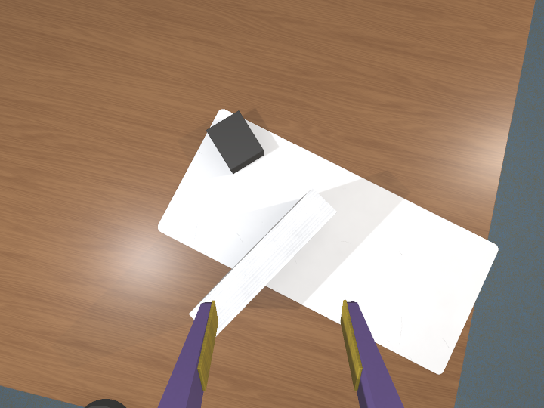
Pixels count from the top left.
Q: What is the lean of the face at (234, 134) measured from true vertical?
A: ~90°
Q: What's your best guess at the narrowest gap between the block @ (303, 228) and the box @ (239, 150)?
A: ~3.5 inches
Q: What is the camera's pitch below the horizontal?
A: ~86°
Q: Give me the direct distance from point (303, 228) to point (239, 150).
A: ~6.8 inches
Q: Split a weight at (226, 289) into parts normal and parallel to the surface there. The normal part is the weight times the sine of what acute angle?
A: ~90°
